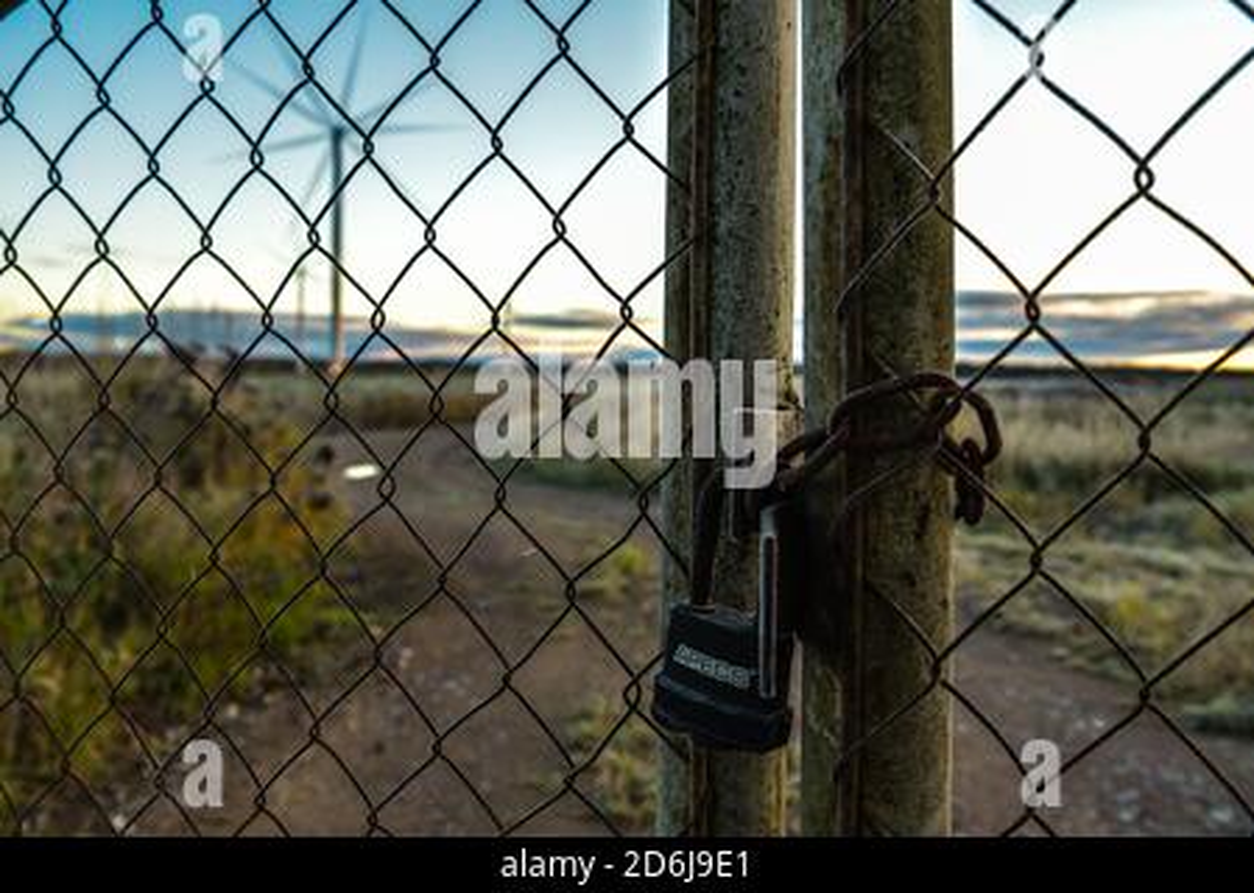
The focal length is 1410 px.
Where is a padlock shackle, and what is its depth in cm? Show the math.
Position in the image: (769, 609)
Edges: (769, 512), (769, 699)
Size in pixels = 699 - 512 = 187 px
True size: about 6.3 cm
Distance from the camera = focal length * true size / size in pixels = 1410 * 6.3 / 187 = 47.5 cm
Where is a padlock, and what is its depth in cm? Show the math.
Position in the image: (735, 654)
Edges: (705, 746), (788, 500)
Size in pixels = sqrt((788 - 705)^2 + (746 - 500)^2) = 260 px
True size: about 9.1 cm
Distance from the camera = focal length * true size / size in pixels = 1410 * 9.1 / 260 = 49.4 cm
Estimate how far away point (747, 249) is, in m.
0.54
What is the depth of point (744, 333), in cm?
54.6
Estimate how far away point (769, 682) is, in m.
0.48
